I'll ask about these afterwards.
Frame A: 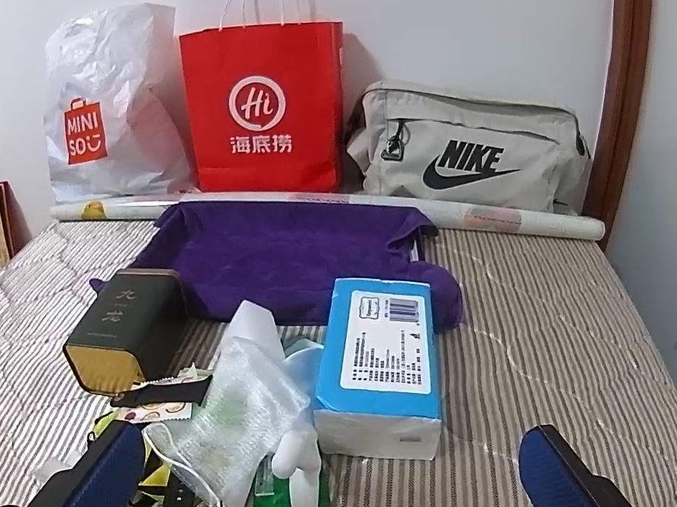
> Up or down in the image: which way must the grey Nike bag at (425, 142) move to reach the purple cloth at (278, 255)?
down
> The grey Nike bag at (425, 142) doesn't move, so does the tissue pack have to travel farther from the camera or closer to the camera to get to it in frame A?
farther
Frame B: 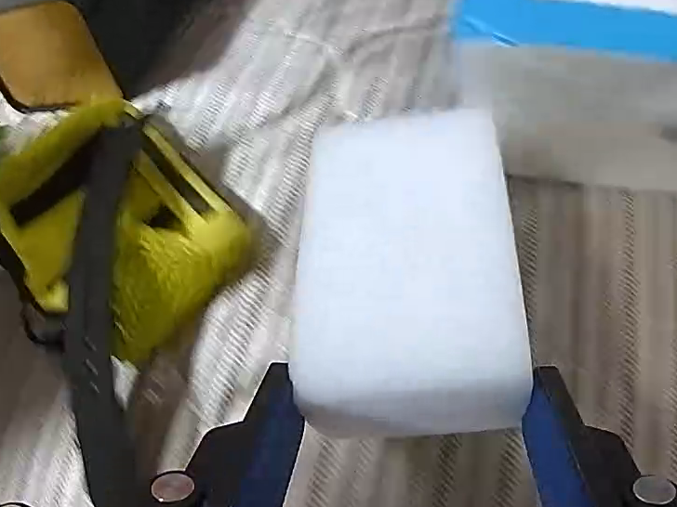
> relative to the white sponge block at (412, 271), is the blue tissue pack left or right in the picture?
right
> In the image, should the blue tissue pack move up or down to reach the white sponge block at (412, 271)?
down
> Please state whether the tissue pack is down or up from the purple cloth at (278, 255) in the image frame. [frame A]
down
